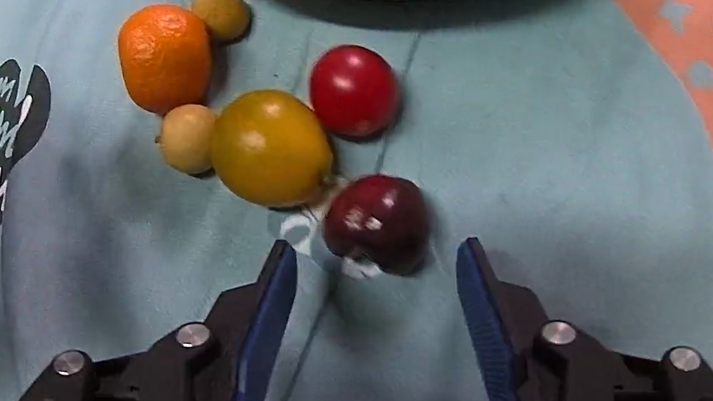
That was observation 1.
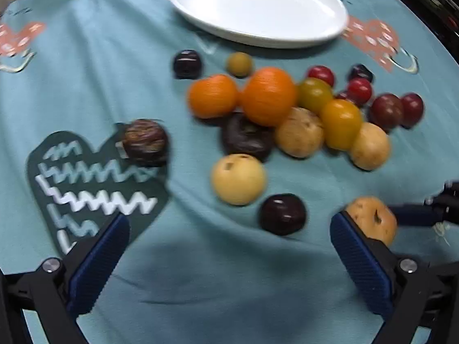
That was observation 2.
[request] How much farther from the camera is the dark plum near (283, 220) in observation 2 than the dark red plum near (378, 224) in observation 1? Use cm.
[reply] 4 cm
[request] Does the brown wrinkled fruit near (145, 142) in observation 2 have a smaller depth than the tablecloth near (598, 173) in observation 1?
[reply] no
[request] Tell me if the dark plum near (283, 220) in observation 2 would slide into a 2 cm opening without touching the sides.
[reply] no
